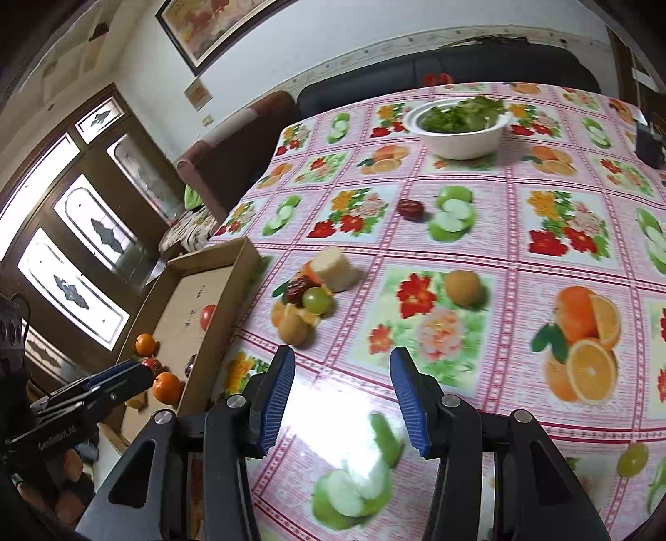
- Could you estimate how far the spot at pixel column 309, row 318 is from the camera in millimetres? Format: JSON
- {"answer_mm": 231}
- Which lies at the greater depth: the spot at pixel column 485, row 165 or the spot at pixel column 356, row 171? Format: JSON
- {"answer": "spot at pixel column 356, row 171"}
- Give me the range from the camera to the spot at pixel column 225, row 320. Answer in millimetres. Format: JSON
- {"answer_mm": 251}
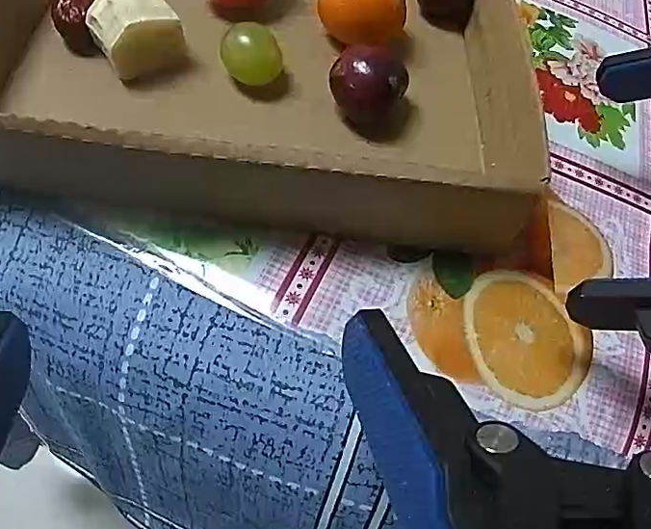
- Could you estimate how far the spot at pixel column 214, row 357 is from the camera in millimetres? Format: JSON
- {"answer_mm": 173}
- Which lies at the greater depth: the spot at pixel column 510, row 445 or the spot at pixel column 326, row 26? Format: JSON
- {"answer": "spot at pixel column 326, row 26"}
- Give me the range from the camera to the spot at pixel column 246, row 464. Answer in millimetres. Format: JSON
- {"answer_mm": 173}
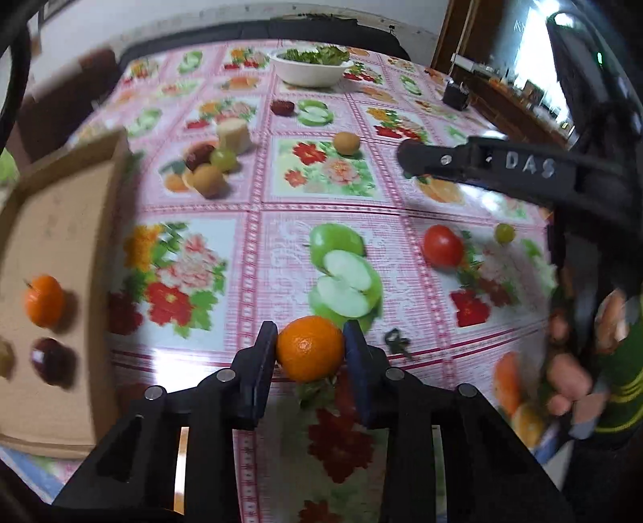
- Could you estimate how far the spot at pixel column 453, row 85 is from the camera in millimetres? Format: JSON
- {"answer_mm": 382}
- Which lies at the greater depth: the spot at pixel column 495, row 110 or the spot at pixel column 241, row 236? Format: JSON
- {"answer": "spot at pixel column 495, row 110"}
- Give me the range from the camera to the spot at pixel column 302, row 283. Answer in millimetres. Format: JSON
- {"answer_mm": 156}
